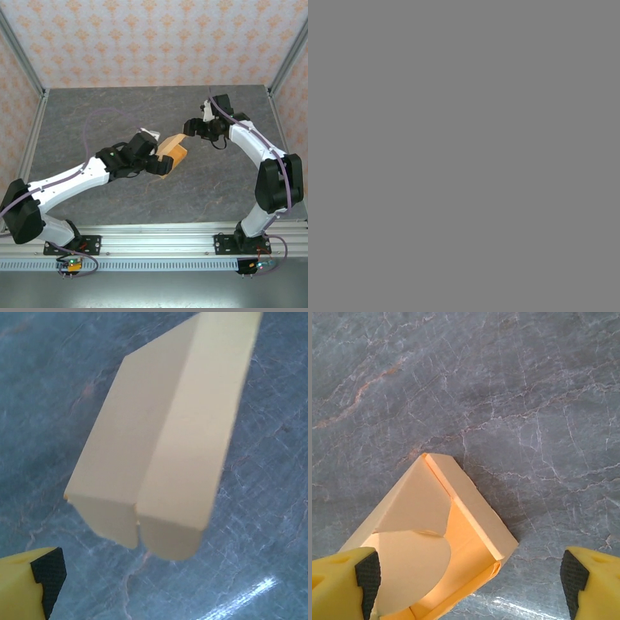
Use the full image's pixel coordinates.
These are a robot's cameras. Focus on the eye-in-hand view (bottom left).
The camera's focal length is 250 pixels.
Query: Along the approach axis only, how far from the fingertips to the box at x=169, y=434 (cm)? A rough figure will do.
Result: The approach depth from the fingertips to the box at x=169, y=434 is about 6 cm.
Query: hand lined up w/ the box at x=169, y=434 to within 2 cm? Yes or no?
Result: no
